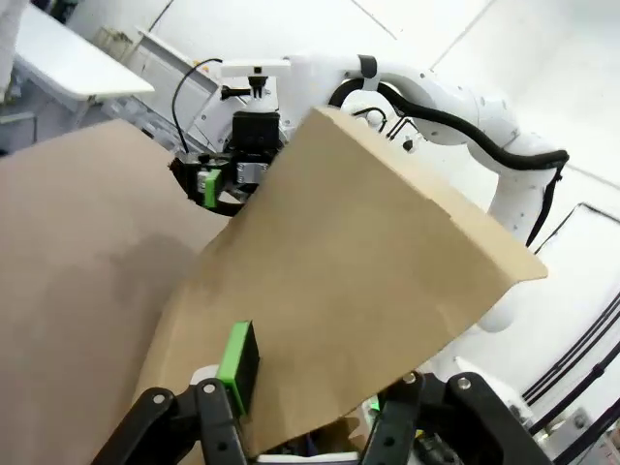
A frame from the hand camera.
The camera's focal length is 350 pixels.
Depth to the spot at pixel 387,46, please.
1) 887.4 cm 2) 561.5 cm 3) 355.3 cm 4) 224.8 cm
3

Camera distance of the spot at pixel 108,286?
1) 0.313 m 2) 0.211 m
1

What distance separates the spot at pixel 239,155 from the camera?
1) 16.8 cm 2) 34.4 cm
2

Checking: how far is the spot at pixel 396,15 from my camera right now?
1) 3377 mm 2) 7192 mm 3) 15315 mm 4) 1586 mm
1

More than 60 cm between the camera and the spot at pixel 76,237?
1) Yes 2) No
2

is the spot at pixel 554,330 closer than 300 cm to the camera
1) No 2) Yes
2

